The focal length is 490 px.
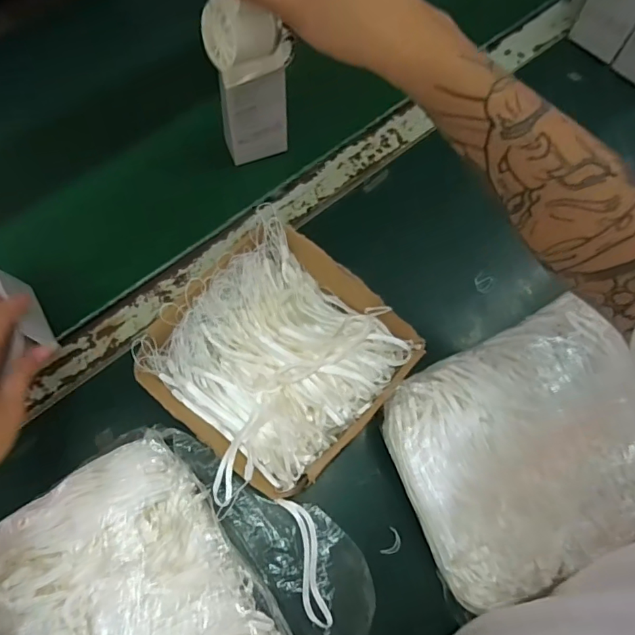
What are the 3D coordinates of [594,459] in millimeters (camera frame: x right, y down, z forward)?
(234, 124, 428)

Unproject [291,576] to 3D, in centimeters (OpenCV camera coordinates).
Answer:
(-2.3, 22.1, 38.9)

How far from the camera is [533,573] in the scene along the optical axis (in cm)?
39.7

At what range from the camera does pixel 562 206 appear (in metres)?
0.34

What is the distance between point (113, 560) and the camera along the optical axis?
13.42 inches

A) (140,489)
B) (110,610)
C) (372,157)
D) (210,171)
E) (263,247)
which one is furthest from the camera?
(210,171)

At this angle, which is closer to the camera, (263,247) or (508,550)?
(508,550)

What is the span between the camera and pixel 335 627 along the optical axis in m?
0.37

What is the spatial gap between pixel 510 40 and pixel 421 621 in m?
0.66

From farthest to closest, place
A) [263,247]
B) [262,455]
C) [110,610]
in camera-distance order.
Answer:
[263,247]
[262,455]
[110,610]

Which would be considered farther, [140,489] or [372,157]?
[372,157]

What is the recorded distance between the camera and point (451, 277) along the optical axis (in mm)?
591

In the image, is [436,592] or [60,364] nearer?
[436,592]

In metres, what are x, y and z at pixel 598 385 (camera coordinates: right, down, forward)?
(0.241, 0.063, 0.446)

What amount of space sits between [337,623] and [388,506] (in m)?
0.11

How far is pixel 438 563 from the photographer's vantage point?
1.305 ft

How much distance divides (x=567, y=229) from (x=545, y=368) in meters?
0.14

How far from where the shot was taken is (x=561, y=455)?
42.0cm

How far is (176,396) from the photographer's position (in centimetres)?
42.0

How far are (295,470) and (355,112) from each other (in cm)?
49.2

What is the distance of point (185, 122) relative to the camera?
2.101ft

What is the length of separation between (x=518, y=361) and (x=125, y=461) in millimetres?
345

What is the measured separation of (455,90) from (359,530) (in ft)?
1.10
